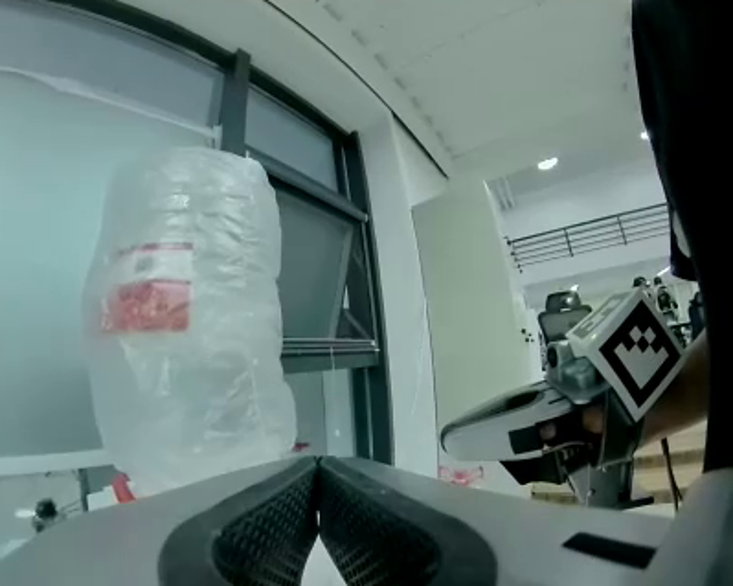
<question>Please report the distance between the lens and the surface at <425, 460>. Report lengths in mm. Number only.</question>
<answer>1341</answer>
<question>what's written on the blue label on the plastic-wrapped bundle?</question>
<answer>the label is red and white, not blue, and its writing is too blurry to read.</answer>
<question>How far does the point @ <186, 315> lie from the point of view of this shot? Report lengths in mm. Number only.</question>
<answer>254</answer>
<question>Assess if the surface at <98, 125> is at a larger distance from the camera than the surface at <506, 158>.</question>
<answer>no</answer>
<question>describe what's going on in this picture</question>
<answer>a gripper's fingers point toward a big clear plastic-wrapped bundle by a window, while someone on the right holds another device with a black and white marker on it.</answer>
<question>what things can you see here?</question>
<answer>plastic-wrapped bundle, windows, grippers, black and white marker, office chair, railing</answer>
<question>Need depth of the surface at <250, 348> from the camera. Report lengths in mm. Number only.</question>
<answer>297</answer>
